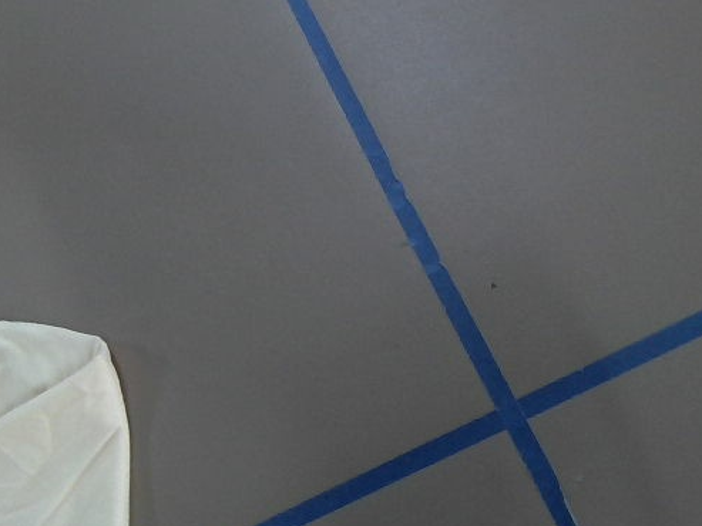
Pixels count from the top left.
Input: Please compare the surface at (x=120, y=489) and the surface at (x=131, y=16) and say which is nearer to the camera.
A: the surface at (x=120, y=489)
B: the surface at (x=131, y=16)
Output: A
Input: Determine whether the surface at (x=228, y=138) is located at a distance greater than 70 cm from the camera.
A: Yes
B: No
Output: B
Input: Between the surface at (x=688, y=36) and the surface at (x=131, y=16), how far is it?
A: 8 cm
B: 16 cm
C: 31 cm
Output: C
